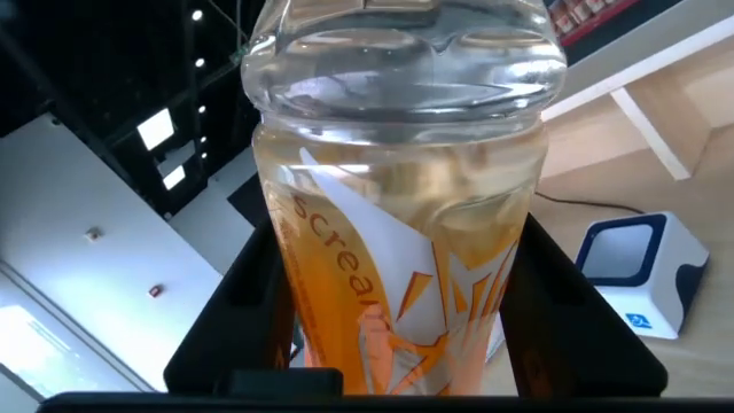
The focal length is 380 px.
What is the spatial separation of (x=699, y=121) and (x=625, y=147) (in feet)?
0.374

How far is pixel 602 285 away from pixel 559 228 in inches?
9.64

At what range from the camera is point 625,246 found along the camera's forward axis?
35.0 centimetres

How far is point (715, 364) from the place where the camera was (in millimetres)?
286

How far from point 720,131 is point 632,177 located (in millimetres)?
105

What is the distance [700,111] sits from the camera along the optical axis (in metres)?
0.468

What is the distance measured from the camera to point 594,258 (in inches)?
14.70

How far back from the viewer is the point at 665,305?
304 millimetres

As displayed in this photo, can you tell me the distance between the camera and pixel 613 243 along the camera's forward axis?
366mm

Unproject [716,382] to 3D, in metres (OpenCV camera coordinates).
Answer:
(0.261, 0.128, 0.278)

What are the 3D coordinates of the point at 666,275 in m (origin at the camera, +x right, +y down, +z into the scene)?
(0.252, 0.055, 0.311)

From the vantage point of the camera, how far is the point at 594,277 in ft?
1.186

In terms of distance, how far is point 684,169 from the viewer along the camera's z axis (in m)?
0.436

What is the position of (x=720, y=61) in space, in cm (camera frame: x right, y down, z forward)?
(40.5, -17.1, 42.2)

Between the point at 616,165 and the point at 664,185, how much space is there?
0.387ft

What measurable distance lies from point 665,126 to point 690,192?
81mm

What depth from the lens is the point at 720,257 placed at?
1.133 ft

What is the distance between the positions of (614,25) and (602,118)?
1584 millimetres
